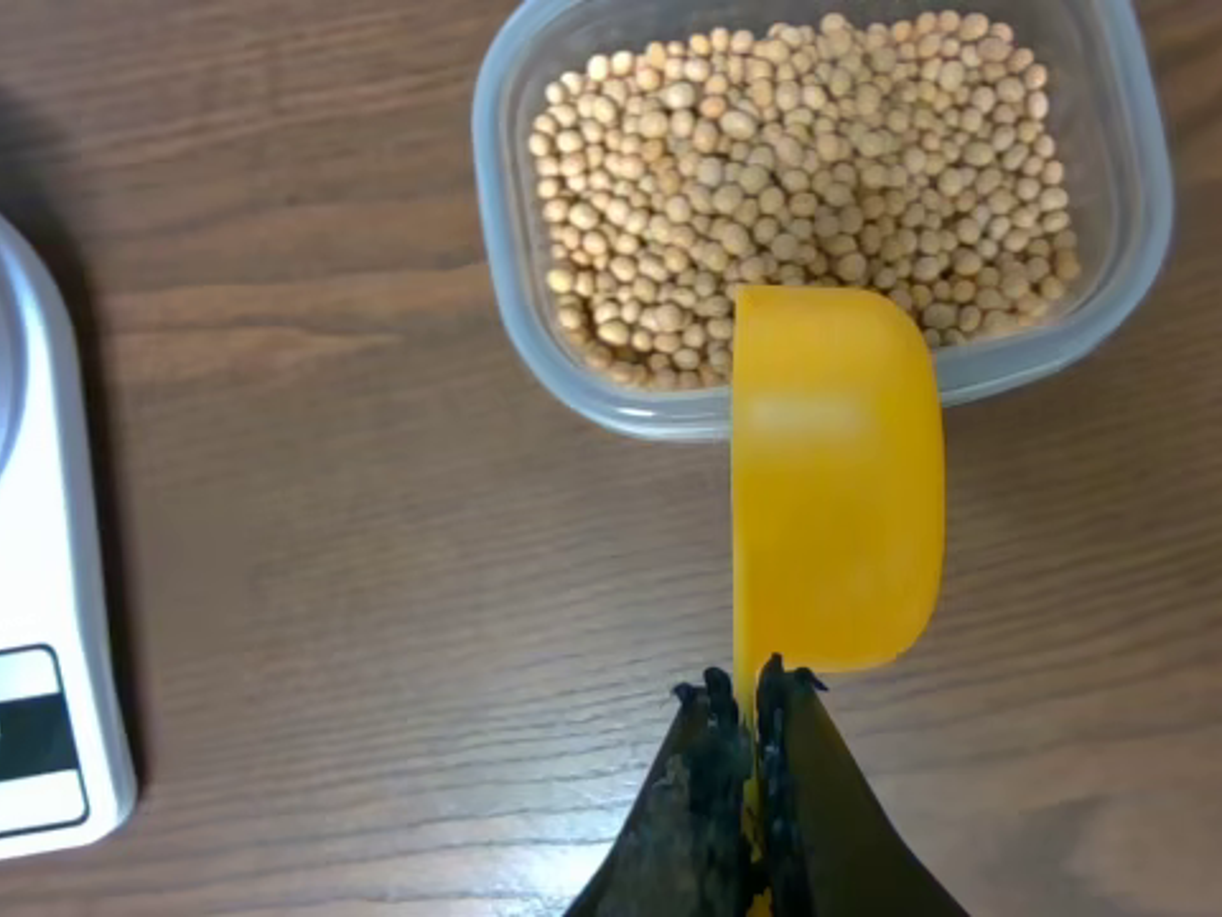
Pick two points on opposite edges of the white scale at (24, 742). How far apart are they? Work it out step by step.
Real size ≈ 18.3 cm
Edge pixels: (28, 248), (28, 854)
Apparent size = 854 - 248 = 606 px
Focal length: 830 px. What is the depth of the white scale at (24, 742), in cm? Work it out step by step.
Distance from the camera = focal length · real size / apparent size = 830 · 18.3 / 606 = 25.1 cm
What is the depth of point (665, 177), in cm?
21.1
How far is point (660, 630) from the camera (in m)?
0.257
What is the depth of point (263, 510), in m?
0.263
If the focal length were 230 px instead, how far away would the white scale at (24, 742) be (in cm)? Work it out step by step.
Distance from the camera = focal length · real size / apparent size = 230 · 18.3 / 606 = 6.9 cm
